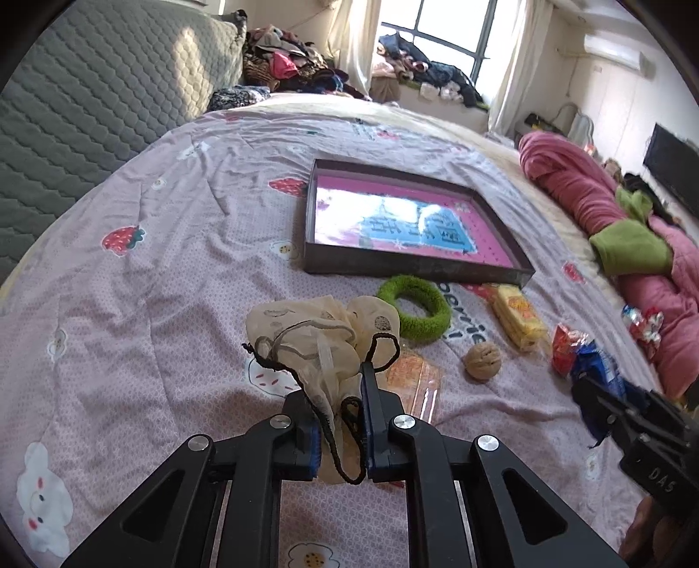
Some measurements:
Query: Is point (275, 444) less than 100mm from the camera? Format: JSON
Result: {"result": true}
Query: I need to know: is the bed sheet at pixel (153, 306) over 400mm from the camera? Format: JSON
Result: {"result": false}
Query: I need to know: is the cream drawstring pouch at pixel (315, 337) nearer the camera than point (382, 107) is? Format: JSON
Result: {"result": true}
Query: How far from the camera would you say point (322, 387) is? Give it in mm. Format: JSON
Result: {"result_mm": 86}
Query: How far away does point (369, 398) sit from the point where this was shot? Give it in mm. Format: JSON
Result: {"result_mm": 86}
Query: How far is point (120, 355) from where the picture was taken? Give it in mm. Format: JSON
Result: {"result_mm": 158}
